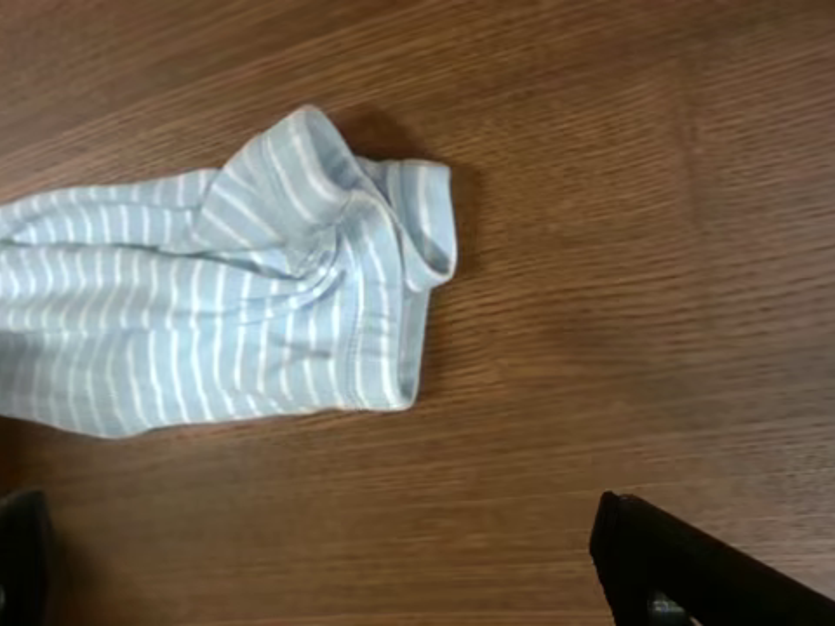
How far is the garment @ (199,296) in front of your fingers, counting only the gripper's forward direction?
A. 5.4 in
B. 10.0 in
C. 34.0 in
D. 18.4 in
A. 5.4 in

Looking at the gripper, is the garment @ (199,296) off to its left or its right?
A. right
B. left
B. left

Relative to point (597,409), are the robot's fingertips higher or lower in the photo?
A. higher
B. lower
B. lower

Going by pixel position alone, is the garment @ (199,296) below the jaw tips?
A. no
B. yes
A. no

